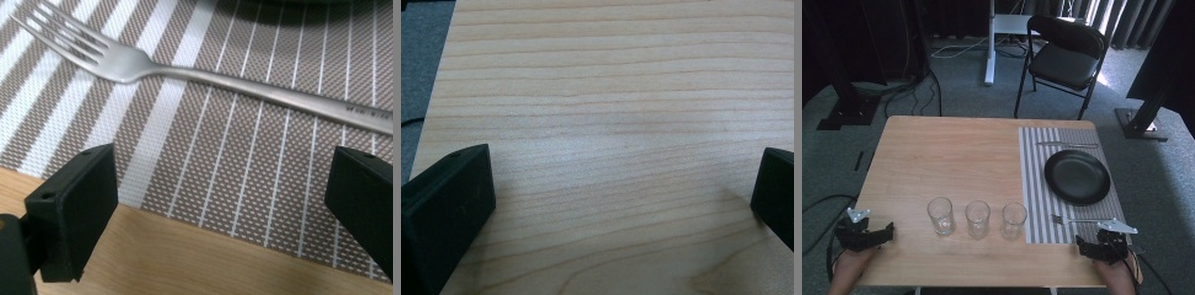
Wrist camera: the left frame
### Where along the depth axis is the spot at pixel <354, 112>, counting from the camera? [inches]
4.6 in

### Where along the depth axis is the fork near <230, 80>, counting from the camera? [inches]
4.9 in

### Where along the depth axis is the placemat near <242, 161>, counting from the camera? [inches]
4.5 in

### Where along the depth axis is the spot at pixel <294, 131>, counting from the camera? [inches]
4.7 in

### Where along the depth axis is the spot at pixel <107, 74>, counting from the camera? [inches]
5.2 in

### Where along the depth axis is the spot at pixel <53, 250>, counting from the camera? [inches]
2.4 in

